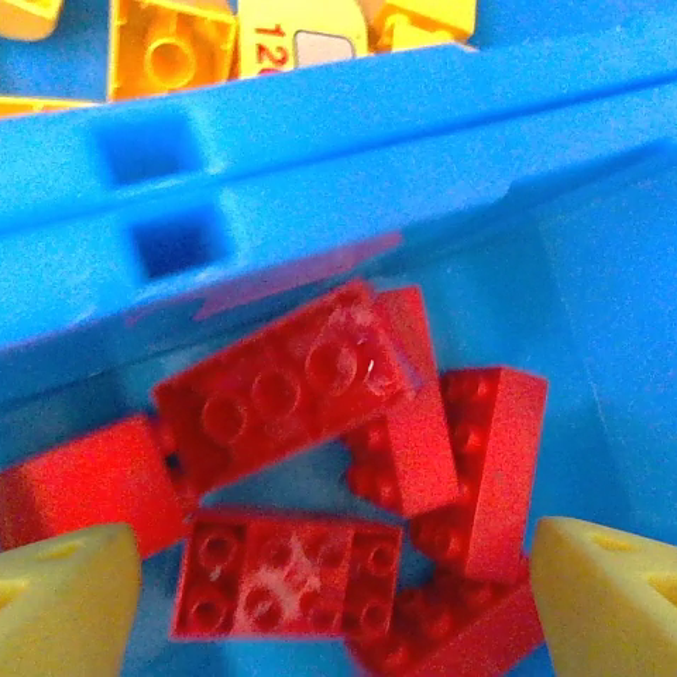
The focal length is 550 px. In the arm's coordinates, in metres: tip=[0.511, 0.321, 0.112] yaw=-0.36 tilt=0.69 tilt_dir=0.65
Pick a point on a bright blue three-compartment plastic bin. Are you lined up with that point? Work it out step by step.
Bright blue three-compartment plastic bin: pixel (636, 224)
Going straight down, the gripper lands at: (229, 489)
Gap right in the image: about 0.118 m
Gap up in the image: about 0.080 m
Image right, in the arm's axes = (cos(yaw), sin(yaw)) = (cos(-0.36), sin(-0.36)) = (0.936, -0.352)
Image up, in the arm's axes = (-sin(yaw), cos(yaw)) = (0.352, 0.936)
Move = gap right * image right + gap up * image up = 0.118 * (0.936, -0.352) + 0.080 * (0.352, 0.936) = (0.139, 0.033) m
New position = tip + move = (0.511, 0.321) + (0.139, 0.033) = (0.650, 0.354) m
Length of the move = sqrt(0.139^2 + 0.033^2) = 0.143 m
Lined up (within 0.02 m)? 0.143 >= 0.02, so no
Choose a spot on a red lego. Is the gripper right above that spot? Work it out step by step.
Red lego: pixel (474, 535)
Going straight down, the gripper lands at: (229, 489)
Gap right in the image: about 0.064 m
Gap up in the image: about -0.013 m
Image right, in the arm's axes = (cos(yaw), sin(yaw)) = (cos(-0.36), sin(-0.36)) = (0.936, -0.352)
Image up, in the arm's axes = (-sin(yaw), cos(yaw)) = (0.352, 0.936)
Move = gap right * image right + gap up * image up = 0.064 * (0.936, -0.352) + (-0.013) * (0.352, 0.936) = (0.055, -0.035) m
New position = tip + move = (0.511, 0.321) + (0.055, -0.035) = (0.566, 0.286) m
Length of the move = sqrt(0.055^2 + (-0.035)^2) = 0.065 m
Lined up (within 0.02 m)? 0.065 >= 0.02, so no
